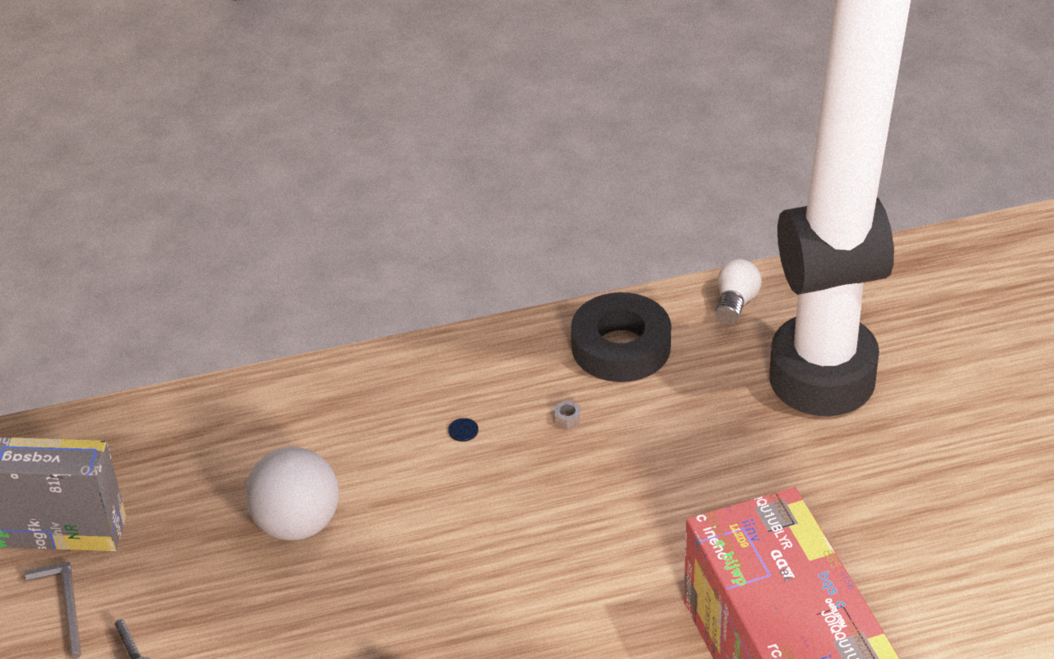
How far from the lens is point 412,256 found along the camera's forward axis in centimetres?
240.3

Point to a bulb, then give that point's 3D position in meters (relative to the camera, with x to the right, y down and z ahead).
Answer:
[736,289], at (0.140, -0.027, 1.379)

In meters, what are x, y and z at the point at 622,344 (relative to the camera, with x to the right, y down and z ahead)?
(0.063, 0.010, 1.351)

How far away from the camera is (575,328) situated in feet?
4.474

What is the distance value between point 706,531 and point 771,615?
68 mm

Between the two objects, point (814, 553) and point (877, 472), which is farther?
point (877, 472)

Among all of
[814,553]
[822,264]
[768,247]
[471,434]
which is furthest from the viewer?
[768,247]

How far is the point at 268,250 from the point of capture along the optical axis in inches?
95.22

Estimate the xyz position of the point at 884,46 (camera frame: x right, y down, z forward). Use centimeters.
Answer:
(19.4, -15.3, 111.5)

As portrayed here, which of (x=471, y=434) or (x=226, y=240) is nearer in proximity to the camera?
(x=471, y=434)

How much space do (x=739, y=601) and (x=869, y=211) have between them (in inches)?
10.04

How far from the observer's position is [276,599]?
48.46 inches

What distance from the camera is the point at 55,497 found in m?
1.230

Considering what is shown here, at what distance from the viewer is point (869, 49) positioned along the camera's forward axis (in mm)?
1115

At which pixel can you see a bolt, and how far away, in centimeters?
[128, 640], 120.0 centimeters

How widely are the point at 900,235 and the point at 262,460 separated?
49.1 cm

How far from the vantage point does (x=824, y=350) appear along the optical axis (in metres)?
1.299

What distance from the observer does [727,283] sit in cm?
138.3

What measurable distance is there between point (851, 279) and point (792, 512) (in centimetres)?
16.6
